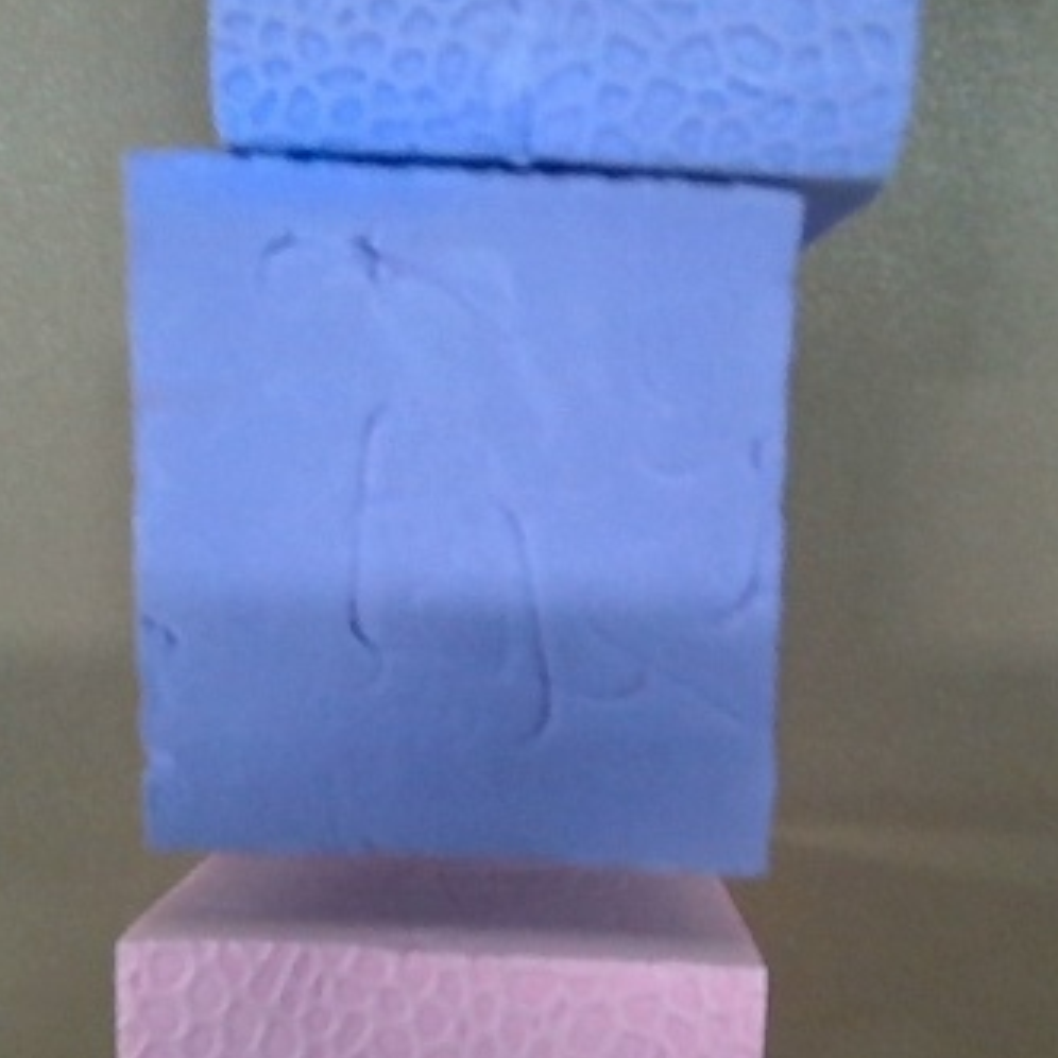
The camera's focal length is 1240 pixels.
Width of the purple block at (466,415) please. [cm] 5.7 cm.
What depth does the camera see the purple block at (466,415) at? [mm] 109 mm.
